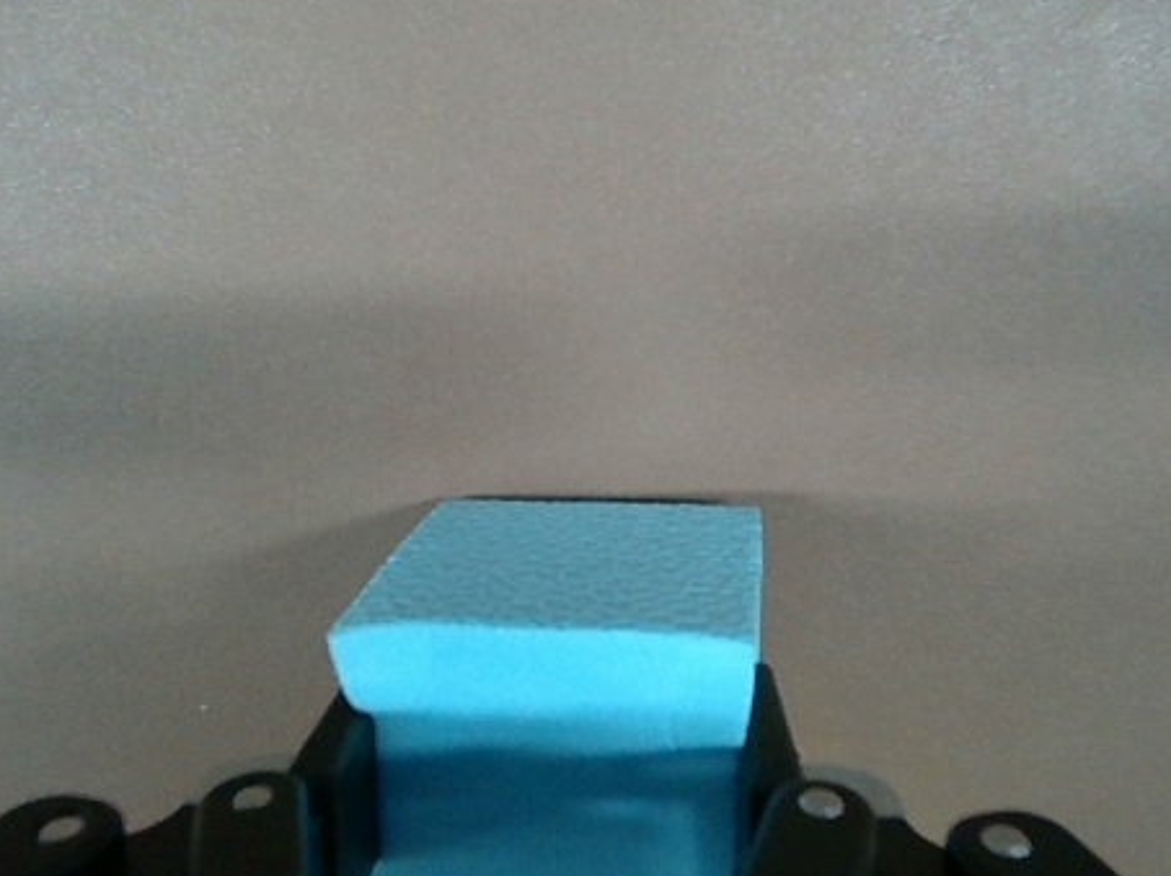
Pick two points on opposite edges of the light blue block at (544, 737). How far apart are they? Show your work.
Actual span ≈ 4.9 cm
Edges: (378, 737), (743, 737)
Span in the image = 743 − 378 = 365 px
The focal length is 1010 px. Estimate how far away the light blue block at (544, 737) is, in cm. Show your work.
Distance from the camera = focal length × actual span ÷ span in the image = 1010 × 4.9 ÷ 365 = 13.6 cm
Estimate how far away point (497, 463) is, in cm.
19.2
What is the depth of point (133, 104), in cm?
18.0
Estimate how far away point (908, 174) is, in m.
0.185
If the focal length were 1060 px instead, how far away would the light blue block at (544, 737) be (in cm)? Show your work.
Distance from the camera = focal length × actual span ÷ span in the image = 1060 × 4.9 ÷ 365 = 14.2 cm
